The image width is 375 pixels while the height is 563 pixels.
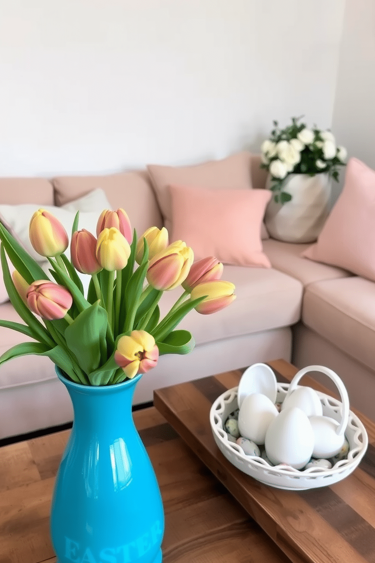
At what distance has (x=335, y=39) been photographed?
2860 mm

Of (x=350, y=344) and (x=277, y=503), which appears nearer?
(x=277, y=503)

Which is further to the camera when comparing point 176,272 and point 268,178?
point 268,178

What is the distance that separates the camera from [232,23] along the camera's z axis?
8.50ft

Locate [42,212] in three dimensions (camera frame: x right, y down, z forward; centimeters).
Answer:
(-18, -8, 66)

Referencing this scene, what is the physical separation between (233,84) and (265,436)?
206 cm

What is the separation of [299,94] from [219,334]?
1.57 metres

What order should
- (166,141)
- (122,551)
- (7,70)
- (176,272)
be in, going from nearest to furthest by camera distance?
(176,272), (122,551), (7,70), (166,141)

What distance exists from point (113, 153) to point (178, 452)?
5.47 feet

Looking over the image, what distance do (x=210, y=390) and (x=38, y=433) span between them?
32.6 inches

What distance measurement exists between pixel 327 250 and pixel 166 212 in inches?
27.6

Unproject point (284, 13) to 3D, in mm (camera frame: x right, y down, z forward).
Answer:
(472, -1299, 2683)

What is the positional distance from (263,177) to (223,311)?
1000 mm

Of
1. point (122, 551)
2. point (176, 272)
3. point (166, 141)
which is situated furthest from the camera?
point (166, 141)

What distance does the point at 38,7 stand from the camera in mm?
2200

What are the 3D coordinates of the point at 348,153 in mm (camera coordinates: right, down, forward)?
(862, -683, 2944)

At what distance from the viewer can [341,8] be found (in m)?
2.81

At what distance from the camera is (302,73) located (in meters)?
2.84

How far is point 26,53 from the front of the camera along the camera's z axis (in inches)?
87.8

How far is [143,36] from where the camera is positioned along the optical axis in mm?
2428

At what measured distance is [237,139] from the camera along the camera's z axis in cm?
280

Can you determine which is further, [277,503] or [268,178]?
[268,178]

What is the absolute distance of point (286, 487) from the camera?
1.00 m
